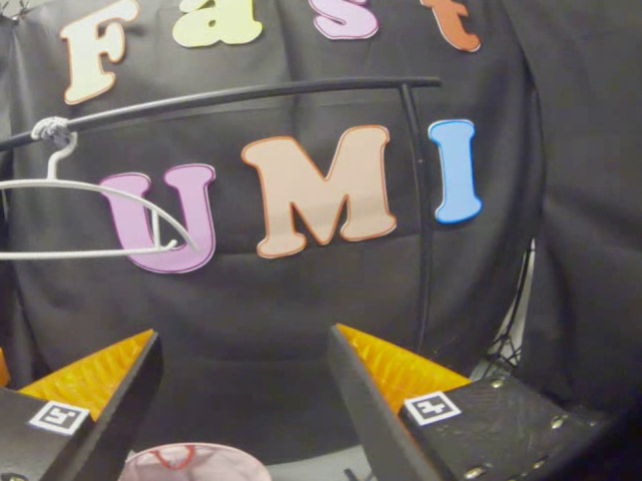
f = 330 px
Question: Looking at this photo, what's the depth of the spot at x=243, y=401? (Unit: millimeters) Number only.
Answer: 820

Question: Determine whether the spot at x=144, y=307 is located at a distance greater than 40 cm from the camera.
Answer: Yes

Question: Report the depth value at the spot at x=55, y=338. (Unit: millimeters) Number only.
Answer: 646

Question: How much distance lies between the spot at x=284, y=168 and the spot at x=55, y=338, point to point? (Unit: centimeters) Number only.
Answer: 84.9

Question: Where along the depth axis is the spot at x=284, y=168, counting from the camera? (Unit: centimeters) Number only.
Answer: 70.3

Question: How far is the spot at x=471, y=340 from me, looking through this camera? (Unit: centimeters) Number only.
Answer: 95.8

